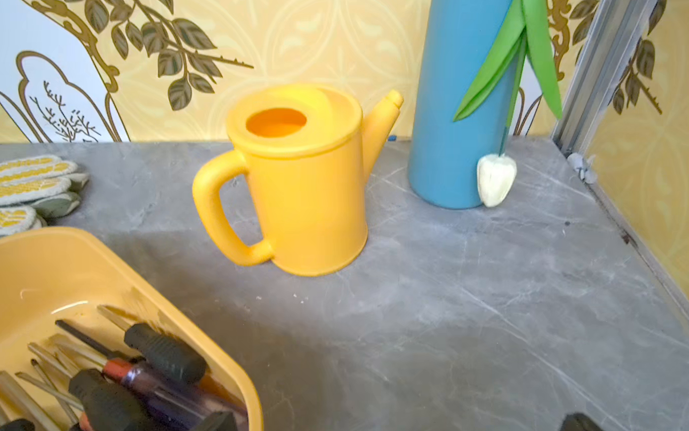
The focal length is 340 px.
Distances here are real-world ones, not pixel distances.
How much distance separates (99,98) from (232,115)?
29.7 centimetres

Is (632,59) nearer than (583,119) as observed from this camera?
Yes

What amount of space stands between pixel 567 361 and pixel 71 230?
366 mm

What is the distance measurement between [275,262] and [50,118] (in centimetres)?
36.6

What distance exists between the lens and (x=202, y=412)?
0.193 metres

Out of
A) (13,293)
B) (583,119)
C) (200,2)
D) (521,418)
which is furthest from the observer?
(583,119)

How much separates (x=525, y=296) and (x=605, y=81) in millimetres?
321

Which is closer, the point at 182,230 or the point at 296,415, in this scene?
the point at 296,415

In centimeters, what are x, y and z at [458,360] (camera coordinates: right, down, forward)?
(8.6, 10.0, 23.8)

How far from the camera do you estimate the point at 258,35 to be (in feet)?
1.366

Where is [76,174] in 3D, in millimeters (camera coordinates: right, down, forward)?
(-281, -39, 402)

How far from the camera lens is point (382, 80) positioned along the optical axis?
0.445 m

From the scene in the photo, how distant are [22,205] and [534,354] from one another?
0.473 meters

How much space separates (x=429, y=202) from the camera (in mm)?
357

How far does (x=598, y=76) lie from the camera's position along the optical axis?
1.349 feet

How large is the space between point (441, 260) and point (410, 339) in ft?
0.272

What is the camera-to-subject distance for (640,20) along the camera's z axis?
0.363 meters

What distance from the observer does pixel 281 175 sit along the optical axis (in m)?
0.239

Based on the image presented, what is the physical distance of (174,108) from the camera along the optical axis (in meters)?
0.464

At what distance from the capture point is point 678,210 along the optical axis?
31.6 cm

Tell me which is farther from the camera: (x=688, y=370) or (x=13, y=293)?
(x=13, y=293)

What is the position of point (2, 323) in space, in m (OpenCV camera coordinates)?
(-0.247, 0.075, 0.277)

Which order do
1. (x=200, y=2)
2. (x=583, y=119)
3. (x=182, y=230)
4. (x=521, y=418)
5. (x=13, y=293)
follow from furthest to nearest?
(x=583, y=119), (x=200, y=2), (x=182, y=230), (x=13, y=293), (x=521, y=418)
